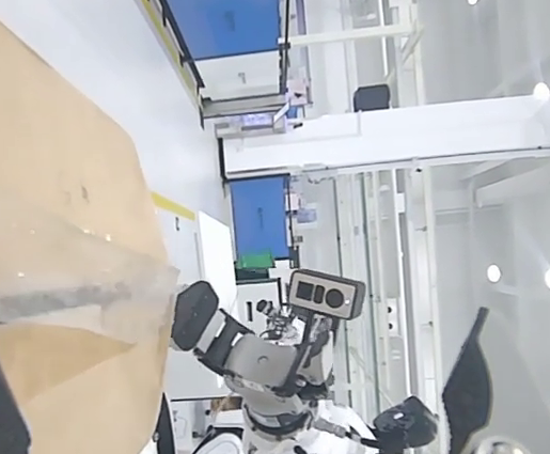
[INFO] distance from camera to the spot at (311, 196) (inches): 266.7
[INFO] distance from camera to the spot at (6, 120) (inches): 7.8
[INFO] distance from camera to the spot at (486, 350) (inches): 4.3
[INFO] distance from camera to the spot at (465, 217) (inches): 251.6
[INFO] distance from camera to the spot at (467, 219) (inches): 251.4
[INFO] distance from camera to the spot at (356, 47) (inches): 241.5
